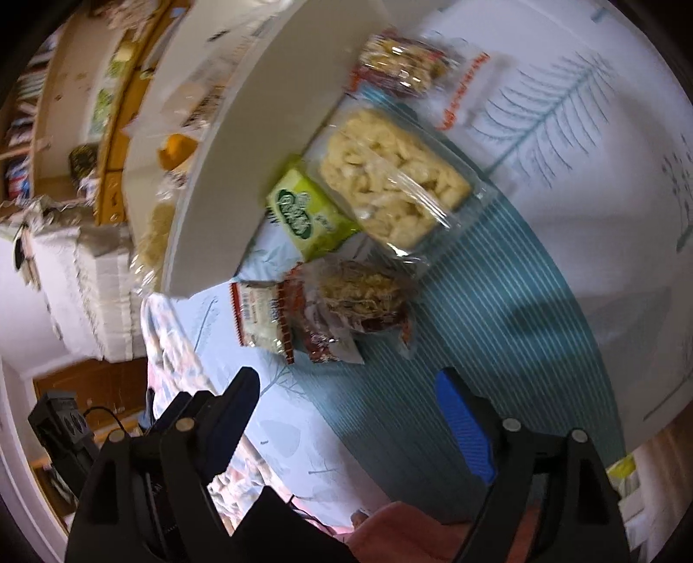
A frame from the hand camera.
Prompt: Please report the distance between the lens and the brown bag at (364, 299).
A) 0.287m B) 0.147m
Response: B

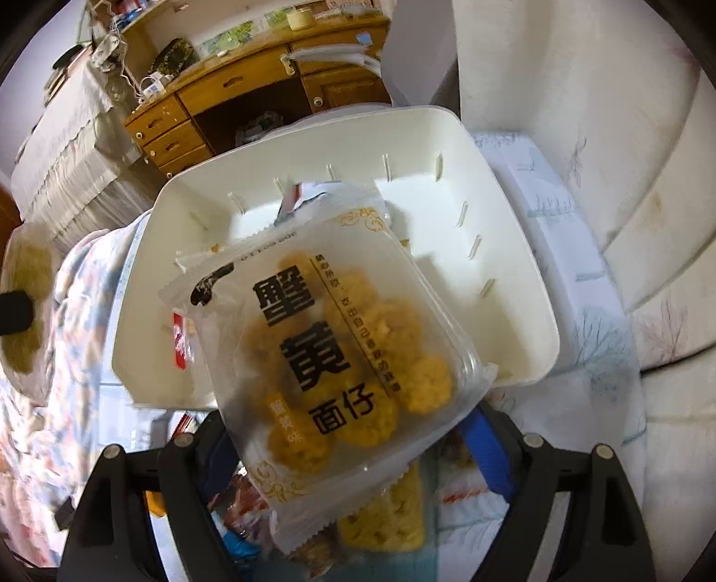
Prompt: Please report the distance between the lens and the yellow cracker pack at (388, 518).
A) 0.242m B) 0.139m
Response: B

